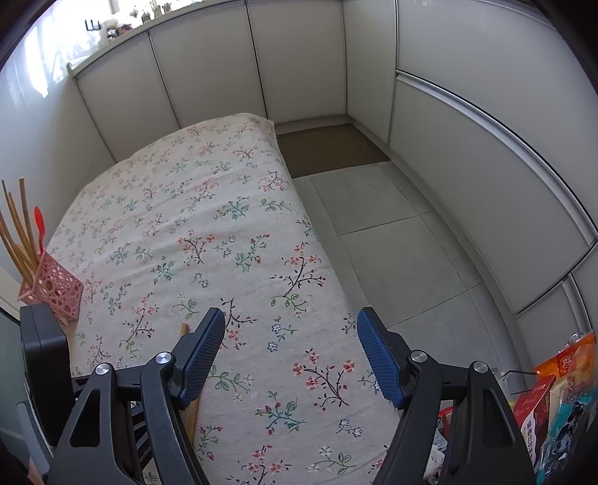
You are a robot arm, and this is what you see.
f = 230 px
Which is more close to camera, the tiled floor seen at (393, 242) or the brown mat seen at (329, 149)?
the tiled floor
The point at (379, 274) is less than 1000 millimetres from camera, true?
yep
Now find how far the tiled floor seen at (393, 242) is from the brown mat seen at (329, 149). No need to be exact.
554 millimetres
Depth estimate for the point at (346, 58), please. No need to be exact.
791 millimetres
